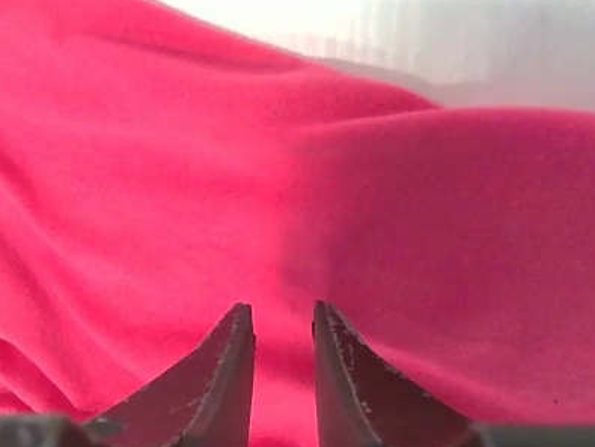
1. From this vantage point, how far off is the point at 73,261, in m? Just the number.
0.208
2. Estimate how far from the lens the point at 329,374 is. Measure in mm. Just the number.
100
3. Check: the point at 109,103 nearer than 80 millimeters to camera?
no
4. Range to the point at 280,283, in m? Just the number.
0.166
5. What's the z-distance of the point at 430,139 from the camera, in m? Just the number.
0.124
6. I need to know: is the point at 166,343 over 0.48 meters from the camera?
no
